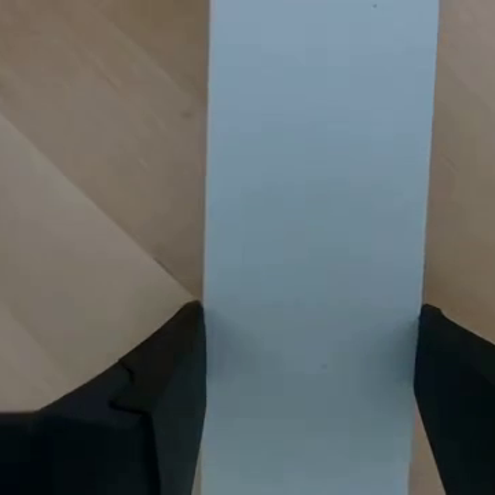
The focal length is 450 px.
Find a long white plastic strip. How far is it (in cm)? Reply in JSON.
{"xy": [323, 62], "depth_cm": 9.5}
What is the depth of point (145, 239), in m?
0.14
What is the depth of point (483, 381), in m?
0.07
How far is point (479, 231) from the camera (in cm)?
12.9
